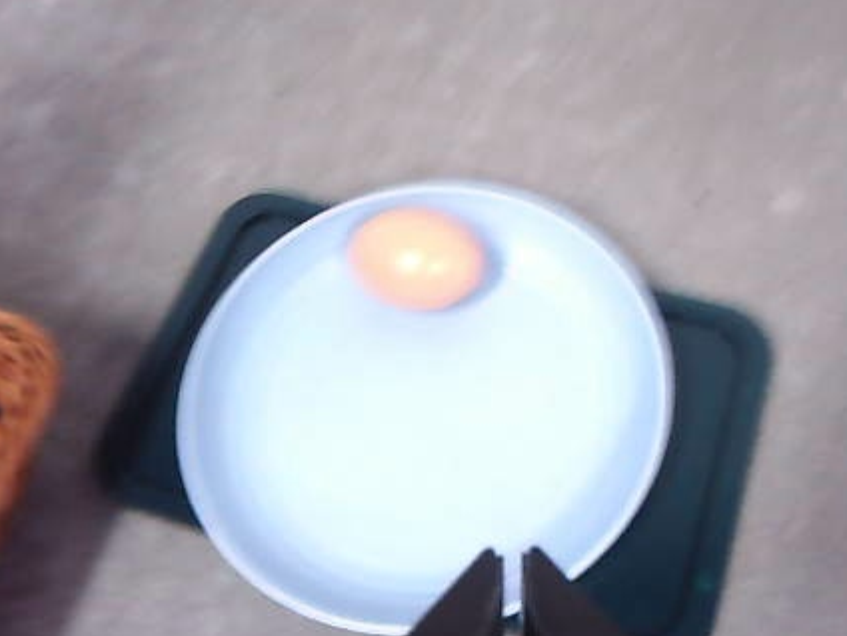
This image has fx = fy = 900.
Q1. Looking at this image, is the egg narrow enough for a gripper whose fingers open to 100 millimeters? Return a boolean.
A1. true

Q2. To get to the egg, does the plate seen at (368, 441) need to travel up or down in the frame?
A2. up

